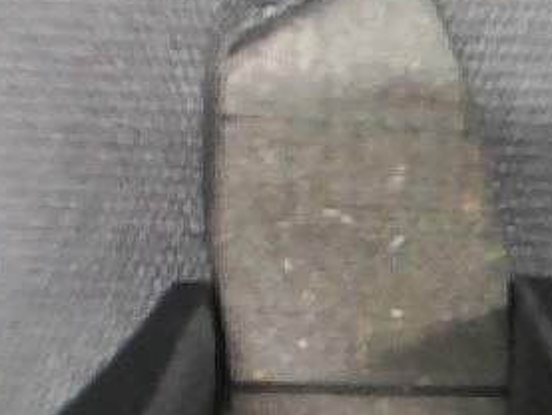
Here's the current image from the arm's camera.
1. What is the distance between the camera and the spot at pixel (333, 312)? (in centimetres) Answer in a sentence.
The camera sees the spot at pixel (333, 312) at a depth of 11.4 cm.
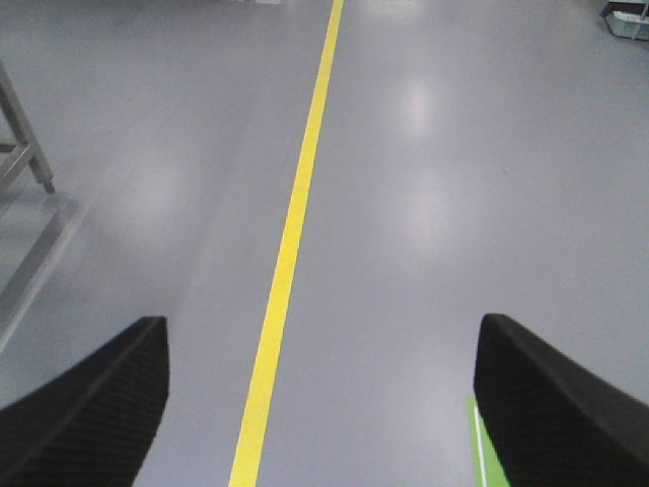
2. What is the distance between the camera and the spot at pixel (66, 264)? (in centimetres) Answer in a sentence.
The camera sees the spot at pixel (66, 264) at a depth of 149.0 cm.
